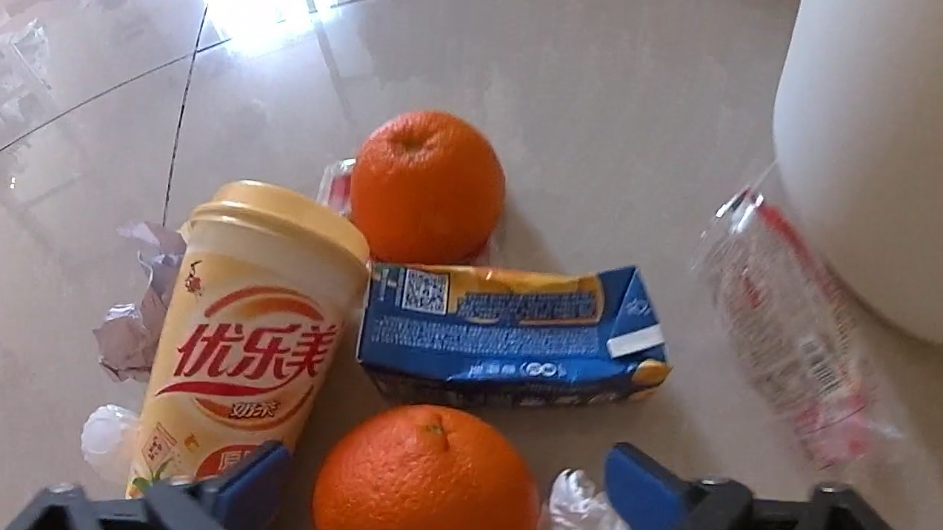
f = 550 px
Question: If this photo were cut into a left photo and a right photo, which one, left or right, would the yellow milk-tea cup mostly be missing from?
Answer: right

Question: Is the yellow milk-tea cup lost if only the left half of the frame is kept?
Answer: no

